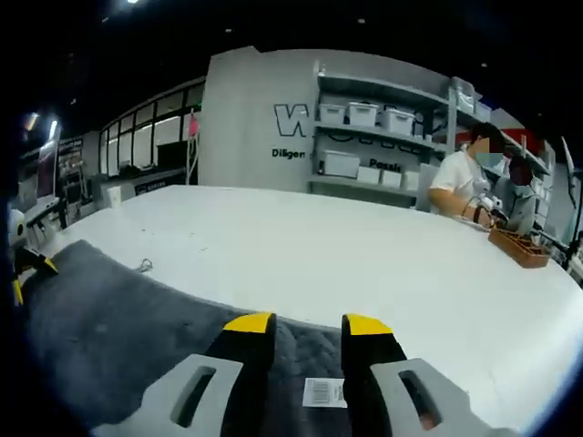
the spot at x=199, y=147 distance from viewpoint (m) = 2.33
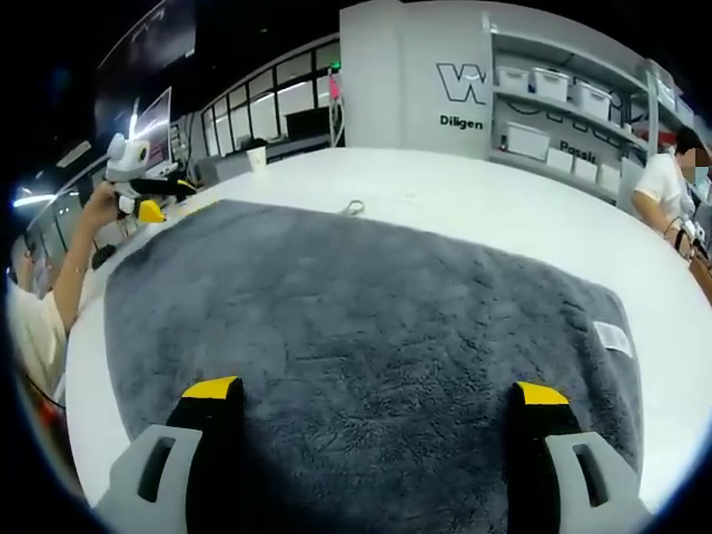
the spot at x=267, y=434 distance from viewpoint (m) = 0.09
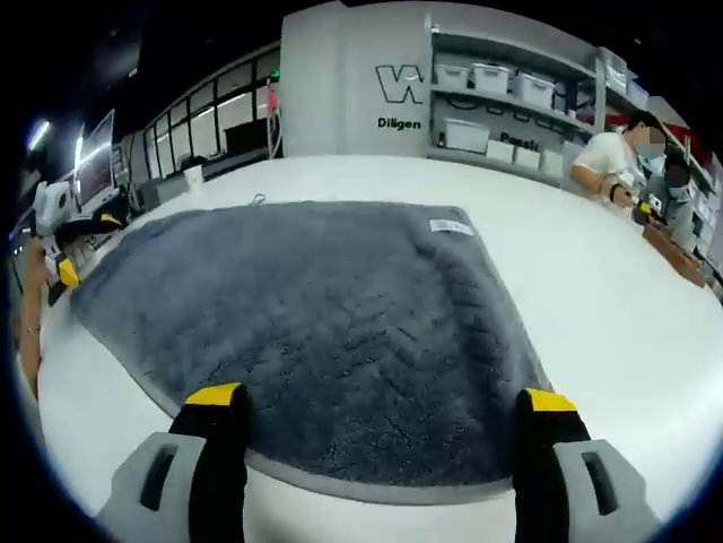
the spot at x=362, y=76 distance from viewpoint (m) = 1.85
